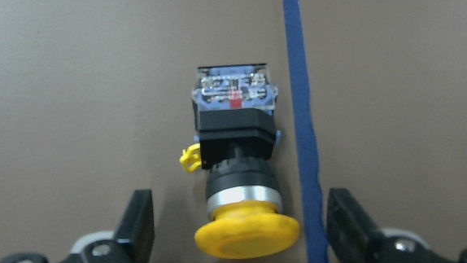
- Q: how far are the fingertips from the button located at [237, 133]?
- 1.2 in.
